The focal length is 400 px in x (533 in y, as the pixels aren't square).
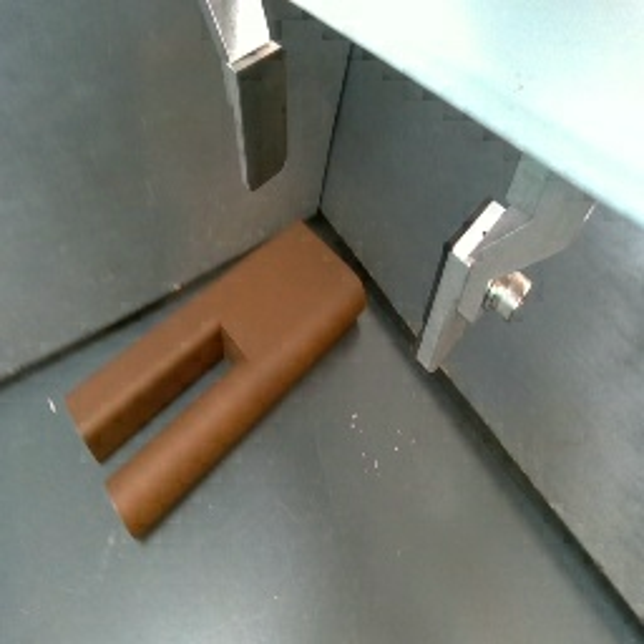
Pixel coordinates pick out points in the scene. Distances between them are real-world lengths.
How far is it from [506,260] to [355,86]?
206mm

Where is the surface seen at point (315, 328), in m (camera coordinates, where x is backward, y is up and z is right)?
(-0.214, -0.001, 0.001)

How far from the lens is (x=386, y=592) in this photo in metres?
0.17

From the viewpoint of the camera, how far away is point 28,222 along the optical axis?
205 millimetres

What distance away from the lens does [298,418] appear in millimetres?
210

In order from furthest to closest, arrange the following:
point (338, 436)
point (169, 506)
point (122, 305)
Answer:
point (122, 305) → point (338, 436) → point (169, 506)

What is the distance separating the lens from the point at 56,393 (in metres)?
0.21

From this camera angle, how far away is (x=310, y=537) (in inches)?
7.12

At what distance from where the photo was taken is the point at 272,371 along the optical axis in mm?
199

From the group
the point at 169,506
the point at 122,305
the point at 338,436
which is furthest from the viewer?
the point at 122,305

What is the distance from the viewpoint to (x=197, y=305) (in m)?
0.21

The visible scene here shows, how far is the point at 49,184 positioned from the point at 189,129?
0.260ft

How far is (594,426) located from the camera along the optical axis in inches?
6.93

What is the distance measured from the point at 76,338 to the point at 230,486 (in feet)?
0.36

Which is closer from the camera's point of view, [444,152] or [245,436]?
[245,436]

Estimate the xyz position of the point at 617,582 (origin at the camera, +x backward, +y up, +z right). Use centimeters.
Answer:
(-16.5, -8.2, 12.8)

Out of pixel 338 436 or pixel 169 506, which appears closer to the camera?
pixel 169 506

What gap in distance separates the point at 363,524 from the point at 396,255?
12.0 cm

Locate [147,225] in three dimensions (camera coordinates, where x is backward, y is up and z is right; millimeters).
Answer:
(-230, 44, -98)

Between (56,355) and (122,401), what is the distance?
6.6cm

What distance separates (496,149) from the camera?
8.52 inches

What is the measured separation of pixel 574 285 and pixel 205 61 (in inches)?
8.85

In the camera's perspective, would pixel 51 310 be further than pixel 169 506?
Yes
